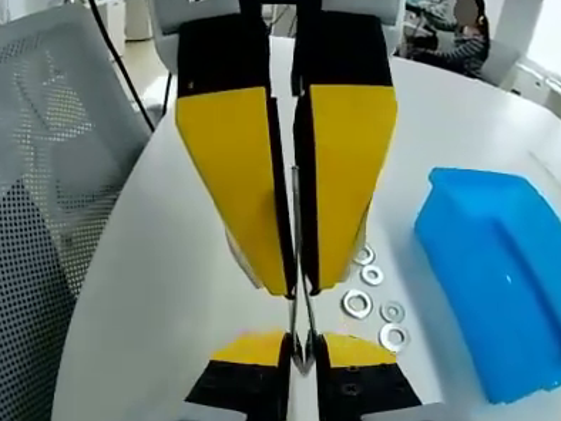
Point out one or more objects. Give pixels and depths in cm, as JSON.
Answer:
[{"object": "blue container", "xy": [518, 276], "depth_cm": 18.6}]

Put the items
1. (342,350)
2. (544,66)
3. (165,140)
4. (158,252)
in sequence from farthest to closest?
(544,66)
(165,140)
(158,252)
(342,350)

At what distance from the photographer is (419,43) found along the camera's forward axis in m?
1.927

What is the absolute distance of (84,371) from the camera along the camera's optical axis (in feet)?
0.380

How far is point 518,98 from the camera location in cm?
71.2

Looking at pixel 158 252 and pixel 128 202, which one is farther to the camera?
pixel 128 202

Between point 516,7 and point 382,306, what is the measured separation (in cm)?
469.6

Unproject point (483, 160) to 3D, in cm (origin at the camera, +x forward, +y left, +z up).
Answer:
(32.9, -26.7, 6.5)

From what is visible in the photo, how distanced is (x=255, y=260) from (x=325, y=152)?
0.091ft

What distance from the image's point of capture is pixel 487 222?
22.8 cm

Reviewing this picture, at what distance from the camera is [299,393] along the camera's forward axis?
5.04 inches

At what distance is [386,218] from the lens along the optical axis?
0.741 ft

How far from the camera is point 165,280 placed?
0.166 meters

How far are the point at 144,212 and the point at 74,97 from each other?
122 mm

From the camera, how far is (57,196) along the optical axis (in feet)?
0.609

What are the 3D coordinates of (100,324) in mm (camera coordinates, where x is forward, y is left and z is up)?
(137, 101, -64)

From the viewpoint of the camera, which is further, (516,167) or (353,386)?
(516,167)

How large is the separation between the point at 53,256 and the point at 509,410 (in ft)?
1.031
